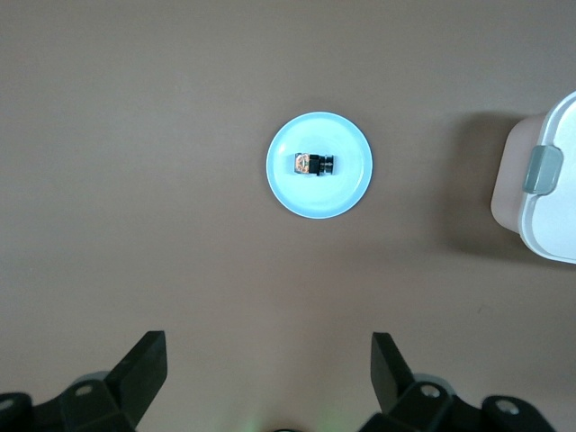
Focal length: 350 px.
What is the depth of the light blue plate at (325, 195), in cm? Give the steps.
True size ≈ 18.4 cm
Edges: (319, 112), (319, 218)
Size in the image = 218 - 112 = 106 px
Depth = focal length * true size / size in the image = 350 * 18.4 / 106 = 60.8 cm
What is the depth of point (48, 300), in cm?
69.7
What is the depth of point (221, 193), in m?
0.646
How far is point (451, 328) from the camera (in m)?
0.671
